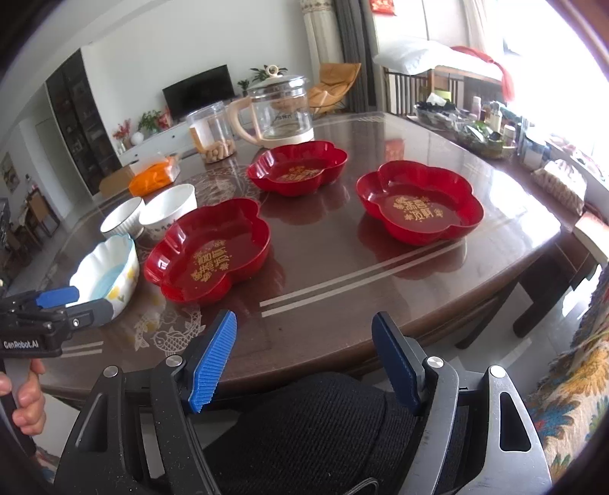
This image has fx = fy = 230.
Query: The orange tissue pack at [154, 175] and the spot at pixel [327, 109]: which of them is farther from the lens?
Result: That's the spot at pixel [327, 109].
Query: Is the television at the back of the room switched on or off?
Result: The television looks switched off, as its screen is dark.
Query: I need the actual distance from the spot at pixel [316, 146] to the scalloped white-and-blue bowl at [107, 270], not the on-screen one. (Unit: inches) Round it.
Result: It's about 19 in.
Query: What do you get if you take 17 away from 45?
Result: 28
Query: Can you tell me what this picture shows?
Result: It shows a gripper in front of a shiny brown table with red flower-shaped dishes, bowls and a glass pitcher on it, in a bright living space.
Query: Estimate how far from the lens the scalloped white-and-blue bowl at [107, 270] is. (Unit: inches) Round it.
Result: The depth is 13 in.
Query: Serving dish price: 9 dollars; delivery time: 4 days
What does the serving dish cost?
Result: The serving dish costs 9 dollars.
Query: How long would a straight line from the spot at pixel [159, 125] to the orange tissue pack at [154, 175] be, in inches? Round it.
Result: Roughly 106 in.
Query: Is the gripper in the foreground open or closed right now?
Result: It is open.
